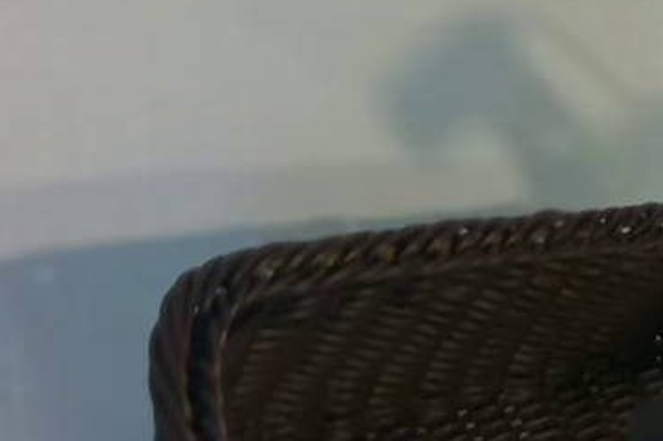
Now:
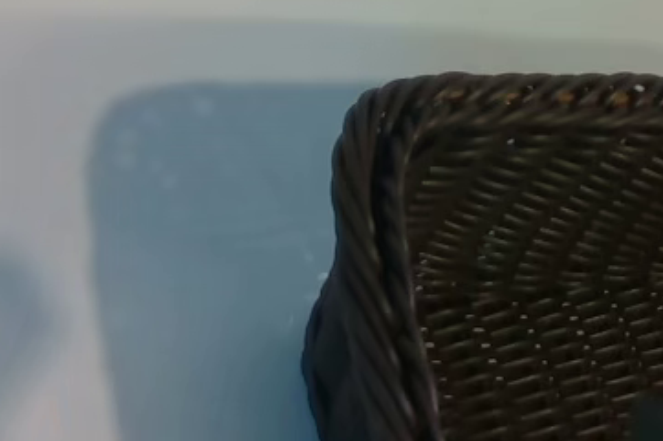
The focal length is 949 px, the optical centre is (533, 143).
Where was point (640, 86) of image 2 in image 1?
[463, 229]
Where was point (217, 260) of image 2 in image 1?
[60, 432]
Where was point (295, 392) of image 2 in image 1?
out of view
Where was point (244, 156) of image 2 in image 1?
[87, 321]
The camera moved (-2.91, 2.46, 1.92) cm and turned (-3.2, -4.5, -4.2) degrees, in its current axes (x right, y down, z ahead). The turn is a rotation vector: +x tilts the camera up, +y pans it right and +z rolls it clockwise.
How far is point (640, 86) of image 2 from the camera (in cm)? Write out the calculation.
Match in image 1: (463, 229)
Lens distortion: small
Without the rotation = (463, 229) rotated by (3.2, 4.5, 4.2) degrees = (534, 173)
Parallax in x = 534 − 640 = -106 px
Pixels from centre = 534 − 533 = 1 px
Depth = (focal length × move right − pixels from centre × move ahead) / parallax = (949 × (-2.91) − 1 × 1.92) / (-106) = (-2761.59 − 1.92) / (-106) = -2763.51 / (-106) = 26.1 cm
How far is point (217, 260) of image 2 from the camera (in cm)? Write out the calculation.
Match in image 1: (60, 432)
Lens distortion: small
Without the rotation = (60, 432) rotated by (3.2, 4.5, 4.2) degrees = (139, 335)
Parallax in x = 139 − 217 = -78 px
Pixels from centre = 139 − 533 = -394 px
Depth = (focal length × move right − pixels from centre × move ahead) / parallax = (949 × (-2.91) − (-394) × 1.92) / (-78) = (-2761.59 − (-756.48)) / (-78) = -2005.11 / (-78) = 25.7 cm
